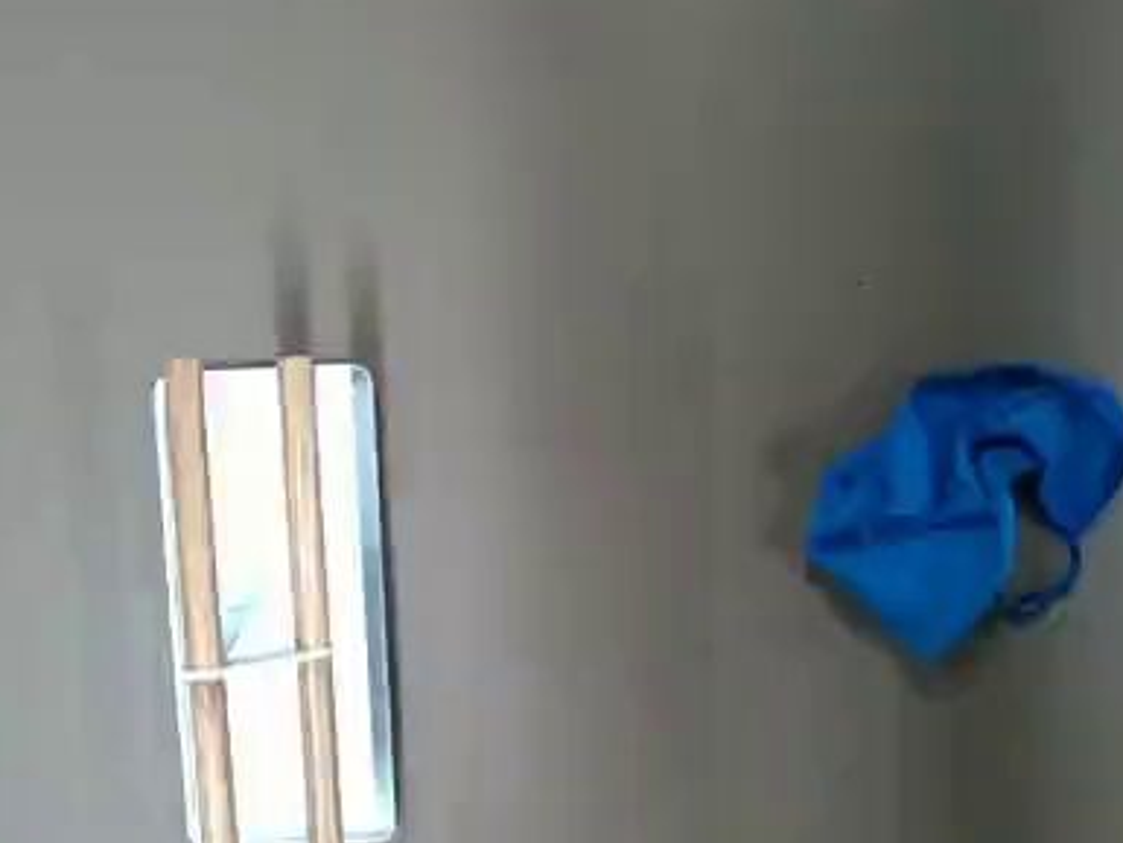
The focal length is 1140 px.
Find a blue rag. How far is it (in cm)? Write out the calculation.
Location: (917, 514)
Endpoints: (871, 607), (1095, 383)
Size in the image = sqrt((1095 - 871)^2 + (607 - 383)^2) = 317 px
Real size ≈ 14.9 cm
Distance from the camera = focal length * real size / size in the image = 1140 * 14.9 / 317 = 53.6 cm
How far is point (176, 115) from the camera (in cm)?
54.0
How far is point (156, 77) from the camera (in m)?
0.538
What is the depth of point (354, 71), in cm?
53.8
